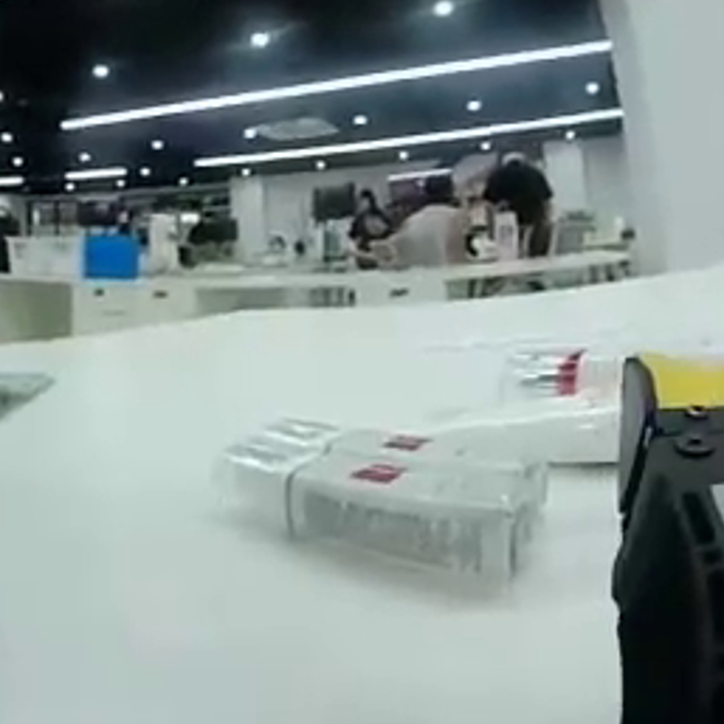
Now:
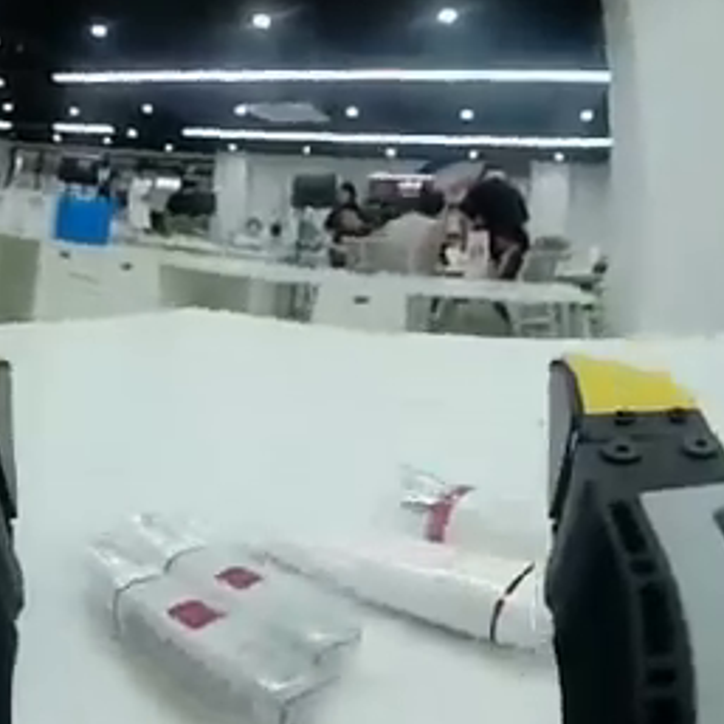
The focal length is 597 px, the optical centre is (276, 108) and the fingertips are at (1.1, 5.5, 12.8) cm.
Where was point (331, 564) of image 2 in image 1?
[478, 435]
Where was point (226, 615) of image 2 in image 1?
[407, 472]
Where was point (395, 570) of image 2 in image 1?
[546, 419]
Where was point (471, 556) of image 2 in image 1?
[612, 394]
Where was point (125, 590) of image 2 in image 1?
[296, 474]
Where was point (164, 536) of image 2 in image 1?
[307, 435]
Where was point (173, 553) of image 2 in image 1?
[325, 442]
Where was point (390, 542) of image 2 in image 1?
[525, 408]
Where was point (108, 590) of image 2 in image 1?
[271, 487]
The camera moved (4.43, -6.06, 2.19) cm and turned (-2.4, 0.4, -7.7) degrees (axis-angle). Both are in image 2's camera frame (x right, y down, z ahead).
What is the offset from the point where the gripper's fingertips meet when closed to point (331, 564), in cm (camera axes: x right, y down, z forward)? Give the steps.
Same point in image 1: (478, 435)
Lens distortion: too large to triangulate
Depth by eye ≈ 22.1 cm
Right of the camera ≈ 2.6 cm
Down from the camera ≈ 21.6 cm
Offset = (right, down, depth) - fingertips = (2.6, 21.6, 22.1) - (1.1, 5.5, 12.8) = (1.5, 16.1, 9.3) cm
Between the fingers? no
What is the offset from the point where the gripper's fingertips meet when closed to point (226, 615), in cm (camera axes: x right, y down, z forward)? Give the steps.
Same point in image 1: (407, 472)
Lens distortion: too large to triangulate
Depth by eye ≈ 15.7 cm
Right of the camera ≈ -1.8 cm
Down from the camera ≈ 18.4 cm
Offset = (right, down, depth) - fingertips = (-1.8, 18.4, 15.7) - (1.1, 5.5, 12.8) = (-2.9, 12.9, 2.9) cm
Between the fingers? no
